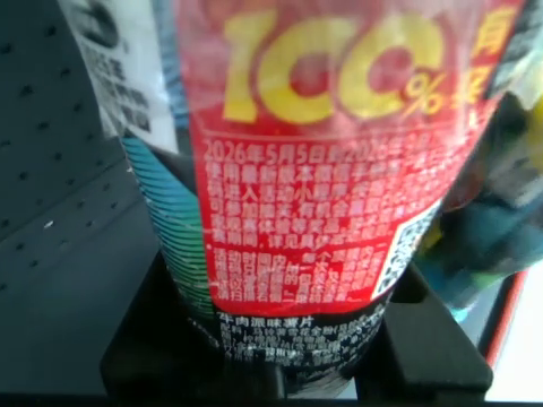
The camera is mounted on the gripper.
Operator: Determine whether the surface at (x=22, y=169) is located at a distance greater than 30 centimeters from the camera. Answer yes or no.
Robot: no
Operator: what is distance of the surface at (x=46, y=19) to the camera
Answer in cm.
Robot: approximately 18.5 centimeters
Operator: For my depth test, please say which of the surface at (x=45, y=126) and the surface at (x=74, y=202) is the farther object.
Robot: the surface at (x=74, y=202)
Operator: Quick check: how far is the surface at (x=46, y=19) from the surface at (x=46, y=249) in cm?
Robot: approximately 15.8 centimeters
